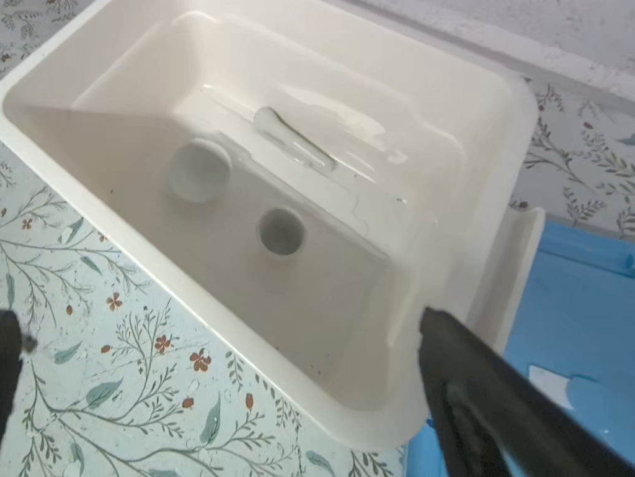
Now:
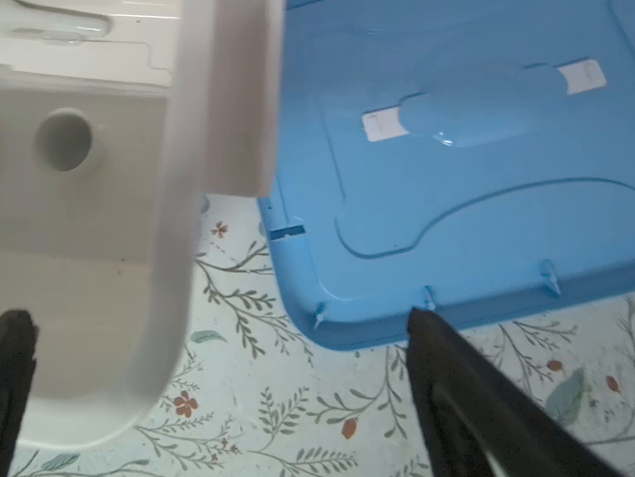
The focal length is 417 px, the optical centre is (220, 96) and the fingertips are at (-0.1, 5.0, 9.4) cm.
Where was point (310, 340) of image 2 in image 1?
out of view
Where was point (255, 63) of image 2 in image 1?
[498, 284]
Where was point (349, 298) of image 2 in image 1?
out of view
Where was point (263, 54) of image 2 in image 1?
[511, 283]
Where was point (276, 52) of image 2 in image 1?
[521, 286]
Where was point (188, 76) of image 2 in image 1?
[467, 281]
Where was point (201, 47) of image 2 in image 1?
[480, 262]
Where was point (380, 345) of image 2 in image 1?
out of view
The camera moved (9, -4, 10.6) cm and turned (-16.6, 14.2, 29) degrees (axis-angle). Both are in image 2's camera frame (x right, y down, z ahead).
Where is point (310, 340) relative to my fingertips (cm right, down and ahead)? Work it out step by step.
Match in image 1: out of view, so can't triangulate
Estimated depth ~ 25.5 cm
Right of the camera ~ 5.5 cm
Down from the camera ~ 14.0 cm
Offset = (right, down, depth) - fingertips = (5.5, 14.0, 25.5) - (-0.1, 5.0, 9.4) = (5.6, 9.0, 16.1) cm
Between the fingers? no
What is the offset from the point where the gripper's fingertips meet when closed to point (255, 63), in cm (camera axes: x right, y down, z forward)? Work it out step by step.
Match in image 1: (498, 284)
Lens distortion: small
With the camera's turn undone = (498, 284) rotated by (16.6, -14.2, -29) degrees = (381, 36)
Parallax in x = 381 - 255 = 126 px
Pixels from centre = 381 - 220 = 161 px
Depth = (focal length * move right - pixels from centre * move ahead) / parallax = (417 * 9 - 161 * 10.6) / 126 = (3753 - 1706.6) / 126 = 2046.4 / 126 = 16.2 cm
Right of the camera = (x - centre x) * depth / focal length = (255 - 220) * 16.2 / 417 = 1.4 cm
Down from the camera = (y - centre y) * depth / focal length = (63 - 96) * 16.2 / 417 = -1.3 cm
Offset = (right, down, depth) - fingertips = (1.4, -1.3, 16.2) - (-0.1, 5.0, 9.4) = (1.5, -6.3, 6.8) cm
Between the fingers? no
